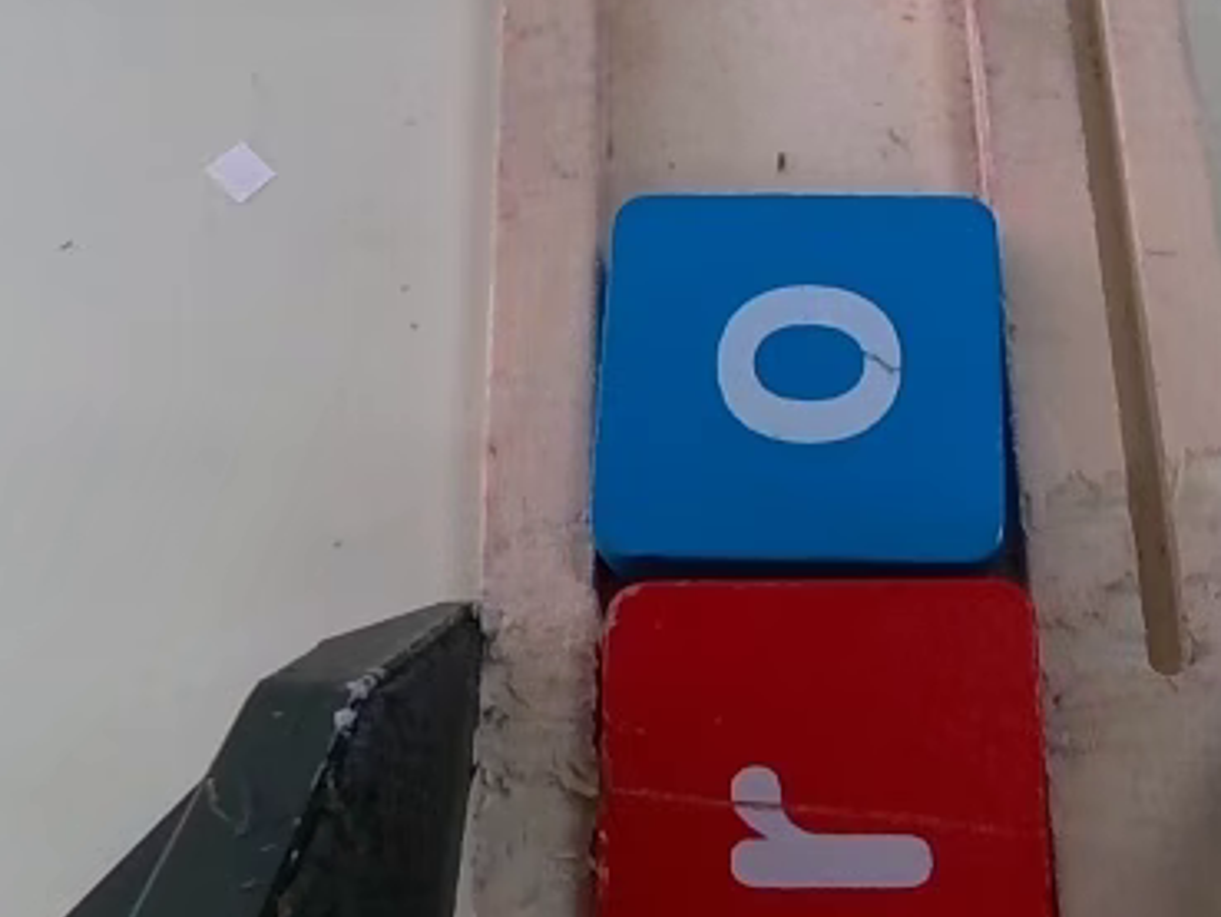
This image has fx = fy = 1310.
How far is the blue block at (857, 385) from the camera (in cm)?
10.4
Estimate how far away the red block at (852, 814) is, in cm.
9.2
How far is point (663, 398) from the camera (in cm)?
10.2
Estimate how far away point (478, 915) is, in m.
0.093
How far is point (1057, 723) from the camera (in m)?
0.097
